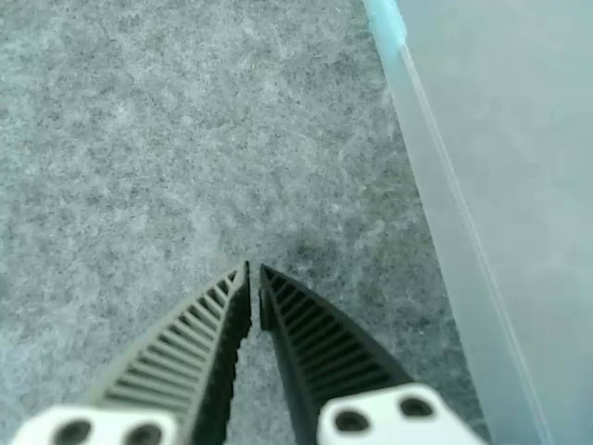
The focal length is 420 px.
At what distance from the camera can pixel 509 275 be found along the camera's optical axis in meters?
0.14

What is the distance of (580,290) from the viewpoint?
0.14m

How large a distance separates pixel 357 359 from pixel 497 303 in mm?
76

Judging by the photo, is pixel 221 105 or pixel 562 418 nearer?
pixel 562 418

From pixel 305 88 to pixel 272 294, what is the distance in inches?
3.61

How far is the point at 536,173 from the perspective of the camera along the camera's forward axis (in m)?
0.15

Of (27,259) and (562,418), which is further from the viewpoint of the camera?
(27,259)

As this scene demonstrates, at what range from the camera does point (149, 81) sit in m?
0.17

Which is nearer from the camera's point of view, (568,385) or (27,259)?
(568,385)

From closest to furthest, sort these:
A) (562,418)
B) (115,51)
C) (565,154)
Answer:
(562,418), (565,154), (115,51)

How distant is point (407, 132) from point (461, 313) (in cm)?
7.0

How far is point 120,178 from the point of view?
0.531 feet

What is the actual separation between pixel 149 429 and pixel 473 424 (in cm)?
10.8

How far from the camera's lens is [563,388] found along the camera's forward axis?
134 mm

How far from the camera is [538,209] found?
0.490 ft

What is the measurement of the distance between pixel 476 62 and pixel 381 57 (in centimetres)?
3.8

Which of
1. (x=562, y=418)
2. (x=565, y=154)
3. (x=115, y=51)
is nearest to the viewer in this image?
(x=562, y=418)

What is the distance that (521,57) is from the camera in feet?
0.54

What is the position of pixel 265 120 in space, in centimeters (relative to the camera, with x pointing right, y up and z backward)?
(-1.2, 4.1, -16.5)

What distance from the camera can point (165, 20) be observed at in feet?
0.58

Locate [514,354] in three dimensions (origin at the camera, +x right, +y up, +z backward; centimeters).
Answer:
(7.3, -4.3, -13.8)

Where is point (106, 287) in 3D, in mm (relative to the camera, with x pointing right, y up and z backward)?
(-68, -23, -152)
